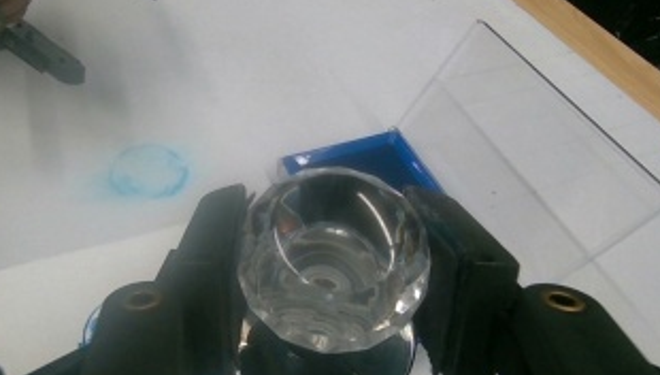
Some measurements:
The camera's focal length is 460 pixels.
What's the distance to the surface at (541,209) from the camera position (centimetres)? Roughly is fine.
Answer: That's 32 cm.
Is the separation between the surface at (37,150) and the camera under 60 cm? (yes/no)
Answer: yes
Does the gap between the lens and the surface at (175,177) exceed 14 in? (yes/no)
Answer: no
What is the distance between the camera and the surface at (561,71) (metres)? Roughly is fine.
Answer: Around 0.43 m.
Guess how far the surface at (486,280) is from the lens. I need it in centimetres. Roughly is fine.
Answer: 8 cm.
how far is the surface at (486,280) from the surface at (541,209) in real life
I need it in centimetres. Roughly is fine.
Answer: approx 27 cm
